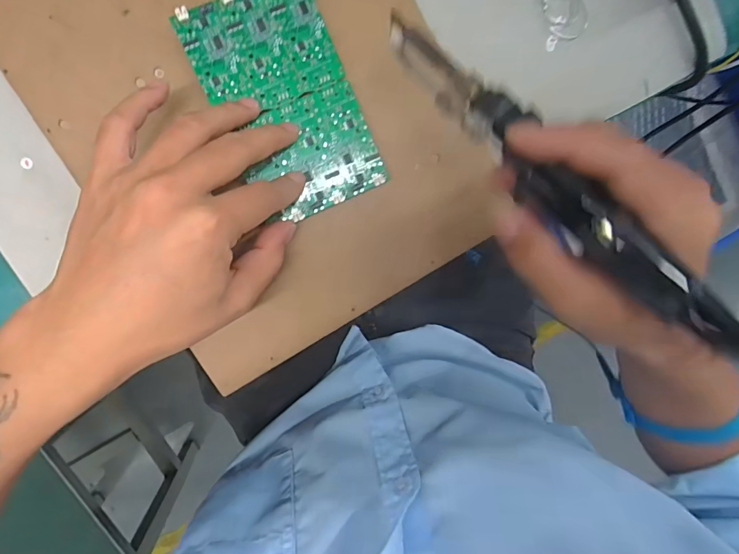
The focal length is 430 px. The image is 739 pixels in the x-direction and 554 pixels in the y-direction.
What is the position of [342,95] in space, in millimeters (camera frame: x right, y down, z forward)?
(-17, -114, 264)

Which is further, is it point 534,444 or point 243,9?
point 534,444

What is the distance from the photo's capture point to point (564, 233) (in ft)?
0.63

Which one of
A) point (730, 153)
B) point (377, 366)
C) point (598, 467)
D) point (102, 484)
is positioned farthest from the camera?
point (102, 484)

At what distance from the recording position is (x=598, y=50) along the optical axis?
0.941 ft

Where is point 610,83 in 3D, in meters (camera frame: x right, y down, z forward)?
(0.165, -0.133, 0.293)

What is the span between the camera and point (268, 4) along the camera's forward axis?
24.9cm

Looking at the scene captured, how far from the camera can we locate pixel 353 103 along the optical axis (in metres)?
0.27

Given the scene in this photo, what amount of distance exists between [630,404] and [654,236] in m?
0.20

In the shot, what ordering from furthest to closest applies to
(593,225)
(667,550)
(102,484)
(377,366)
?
1. (102,484)
2. (377,366)
3. (667,550)
4. (593,225)

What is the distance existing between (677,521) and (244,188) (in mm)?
310

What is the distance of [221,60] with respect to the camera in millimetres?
249

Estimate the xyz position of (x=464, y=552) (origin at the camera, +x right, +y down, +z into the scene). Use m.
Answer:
(0.057, 0.164, 0.264)

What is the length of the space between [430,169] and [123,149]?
0.593 ft

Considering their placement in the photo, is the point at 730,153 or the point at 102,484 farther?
the point at 102,484

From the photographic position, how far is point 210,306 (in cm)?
20.8

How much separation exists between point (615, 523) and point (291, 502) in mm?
201

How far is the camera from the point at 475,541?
268 mm

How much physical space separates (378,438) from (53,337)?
24.3 centimetres

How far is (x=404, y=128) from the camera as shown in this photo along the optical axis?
27.8 cm

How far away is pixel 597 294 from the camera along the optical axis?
192 millimetres

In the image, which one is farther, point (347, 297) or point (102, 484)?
point (102, 484)
